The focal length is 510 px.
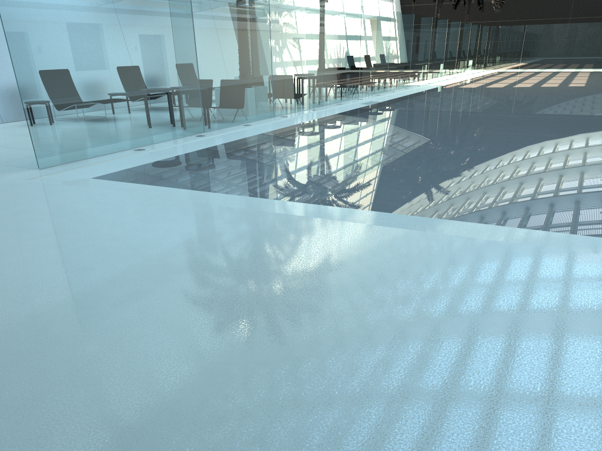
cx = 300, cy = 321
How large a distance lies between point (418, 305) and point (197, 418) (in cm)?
164

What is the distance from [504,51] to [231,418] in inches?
1581

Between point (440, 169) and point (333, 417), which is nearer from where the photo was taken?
point (333, 417)

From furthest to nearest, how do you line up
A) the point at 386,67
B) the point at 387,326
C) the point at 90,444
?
the point at 386,67, the point at 387,326, the point at 90,444

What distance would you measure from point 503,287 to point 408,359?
3.94 feet

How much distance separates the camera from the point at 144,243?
14.5ft

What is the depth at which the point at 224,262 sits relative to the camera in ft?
13.1

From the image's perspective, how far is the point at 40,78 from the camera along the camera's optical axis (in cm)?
715

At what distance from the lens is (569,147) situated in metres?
8.44

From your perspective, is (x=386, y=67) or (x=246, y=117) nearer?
(x=246, y=117)

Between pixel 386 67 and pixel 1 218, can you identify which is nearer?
pixel 1 218

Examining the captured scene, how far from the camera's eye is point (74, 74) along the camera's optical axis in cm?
761

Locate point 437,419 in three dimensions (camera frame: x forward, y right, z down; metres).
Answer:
(2.25, 0.60, 0.43)

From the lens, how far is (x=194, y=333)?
2989 mm

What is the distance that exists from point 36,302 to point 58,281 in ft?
1.15

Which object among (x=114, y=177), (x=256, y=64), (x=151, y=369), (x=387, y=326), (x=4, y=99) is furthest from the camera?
(x=4, y=99)

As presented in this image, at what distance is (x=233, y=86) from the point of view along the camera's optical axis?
434 inches

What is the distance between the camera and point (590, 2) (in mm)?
32738

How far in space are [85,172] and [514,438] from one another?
704 cm

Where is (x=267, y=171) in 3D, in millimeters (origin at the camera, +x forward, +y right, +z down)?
(7222, -468, -2110)

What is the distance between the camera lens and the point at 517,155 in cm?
785

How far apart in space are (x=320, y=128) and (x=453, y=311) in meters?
8.93

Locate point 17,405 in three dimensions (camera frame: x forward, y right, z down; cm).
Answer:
(241, -133, 40)
